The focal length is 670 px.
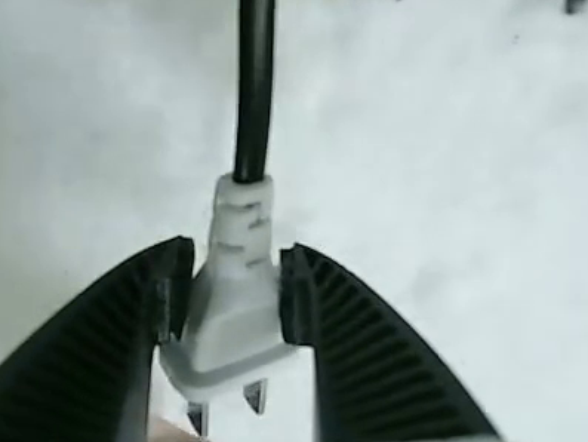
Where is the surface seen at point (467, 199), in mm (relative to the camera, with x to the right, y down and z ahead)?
(43, -6, 174)

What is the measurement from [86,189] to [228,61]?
0.179ft

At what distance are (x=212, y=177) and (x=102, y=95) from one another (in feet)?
0.113

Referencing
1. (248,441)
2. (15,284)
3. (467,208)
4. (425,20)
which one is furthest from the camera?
(248,441)

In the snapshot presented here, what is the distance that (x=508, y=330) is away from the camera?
0.204 metres

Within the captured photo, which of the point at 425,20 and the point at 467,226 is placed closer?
the point at 425,20

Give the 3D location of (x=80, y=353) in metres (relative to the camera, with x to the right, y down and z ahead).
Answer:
(-0.031, 0.019, 0.097)

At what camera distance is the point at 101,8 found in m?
0.141

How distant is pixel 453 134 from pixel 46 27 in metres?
0.097

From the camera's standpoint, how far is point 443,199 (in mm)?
174

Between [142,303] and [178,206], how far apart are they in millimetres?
69

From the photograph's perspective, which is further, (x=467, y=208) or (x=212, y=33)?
(x=467, y=208)

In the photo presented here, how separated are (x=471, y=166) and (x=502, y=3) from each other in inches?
1.63

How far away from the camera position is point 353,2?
140 mm

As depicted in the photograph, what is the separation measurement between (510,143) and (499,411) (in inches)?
4.11

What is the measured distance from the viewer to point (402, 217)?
0.178 meters

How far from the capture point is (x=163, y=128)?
0.529 feet

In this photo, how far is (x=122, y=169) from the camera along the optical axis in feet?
0.557

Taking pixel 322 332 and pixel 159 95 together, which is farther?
pixel 159 95

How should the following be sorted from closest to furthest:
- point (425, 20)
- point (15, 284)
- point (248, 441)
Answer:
1. point (425, 20)
2. point (15, 284)
3. point (248, 441)

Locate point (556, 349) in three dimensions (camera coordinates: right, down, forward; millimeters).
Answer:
(76, 37, 209)

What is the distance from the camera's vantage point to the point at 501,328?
204mm

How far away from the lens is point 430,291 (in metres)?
0.195
